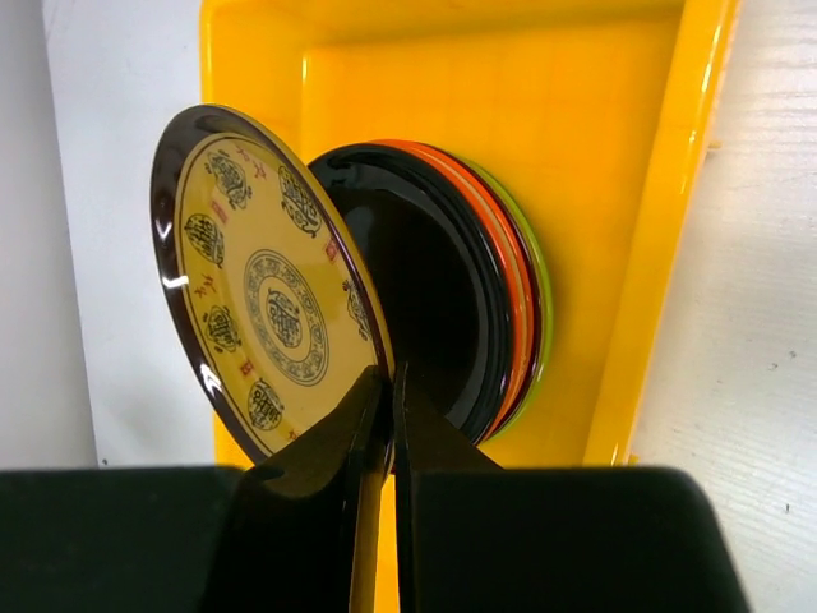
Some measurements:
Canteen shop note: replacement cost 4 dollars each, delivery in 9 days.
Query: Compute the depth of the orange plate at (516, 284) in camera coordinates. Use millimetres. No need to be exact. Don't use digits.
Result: One hundred eighty-three millimetres.
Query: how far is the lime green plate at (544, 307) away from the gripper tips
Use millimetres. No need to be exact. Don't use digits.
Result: Seventy-six millimetres.
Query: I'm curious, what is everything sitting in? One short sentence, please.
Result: The things are in a yellow plastic bin on a pale surface.
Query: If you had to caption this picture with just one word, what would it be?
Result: Dishes
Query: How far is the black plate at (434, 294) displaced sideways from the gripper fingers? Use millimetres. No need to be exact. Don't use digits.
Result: Right by fifteen millimetres.
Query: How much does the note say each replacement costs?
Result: 4 dollars
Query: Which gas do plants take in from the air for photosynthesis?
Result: Carbon dioxide
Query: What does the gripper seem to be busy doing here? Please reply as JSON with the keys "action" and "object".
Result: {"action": "moving to or from a stack", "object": "patterned plate"}
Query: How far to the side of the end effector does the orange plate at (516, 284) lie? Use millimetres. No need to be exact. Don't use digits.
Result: Right by forty-four millimetres.
